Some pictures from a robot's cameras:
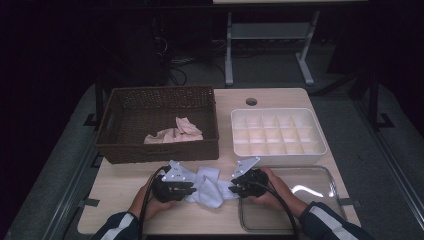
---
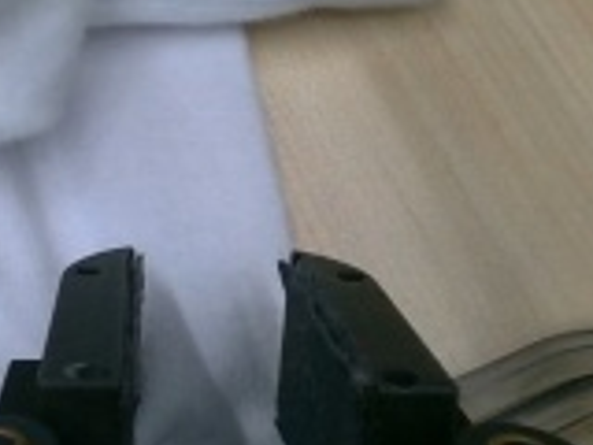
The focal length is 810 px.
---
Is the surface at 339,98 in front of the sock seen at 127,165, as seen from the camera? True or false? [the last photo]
false
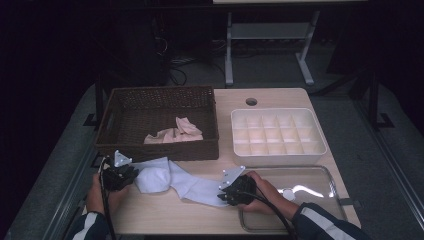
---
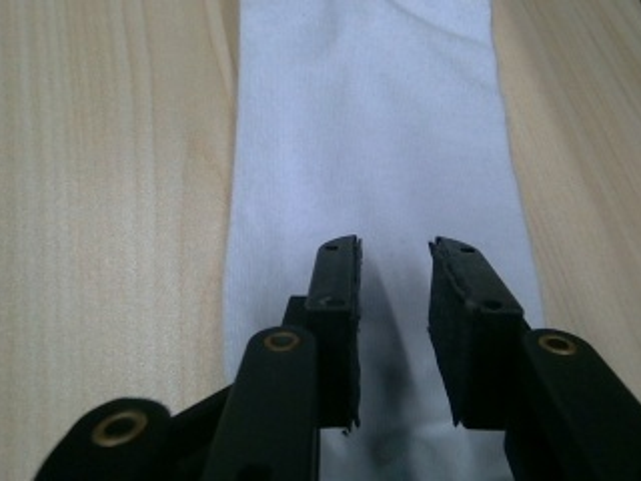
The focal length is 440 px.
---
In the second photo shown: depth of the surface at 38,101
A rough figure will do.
0.10 m
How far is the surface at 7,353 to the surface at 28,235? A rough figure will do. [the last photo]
0.03 m
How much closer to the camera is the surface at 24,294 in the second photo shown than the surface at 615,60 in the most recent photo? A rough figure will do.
0.05 m
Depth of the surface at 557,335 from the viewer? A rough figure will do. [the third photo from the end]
0.13 m
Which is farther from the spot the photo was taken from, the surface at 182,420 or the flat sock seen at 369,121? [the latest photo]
the flat sock seen at 369,121
